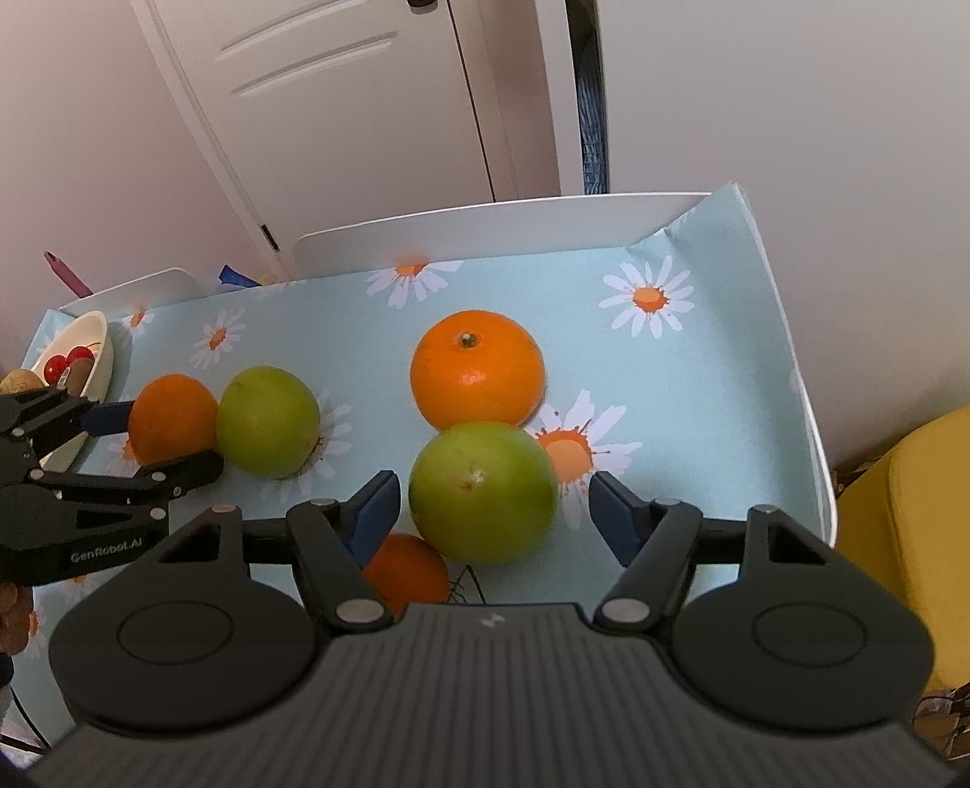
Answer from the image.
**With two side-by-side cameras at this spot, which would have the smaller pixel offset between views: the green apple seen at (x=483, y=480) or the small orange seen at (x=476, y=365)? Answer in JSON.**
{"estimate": "the small orange"}

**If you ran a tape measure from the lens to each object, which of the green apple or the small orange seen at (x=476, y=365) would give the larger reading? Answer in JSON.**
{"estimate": "the small orange"}

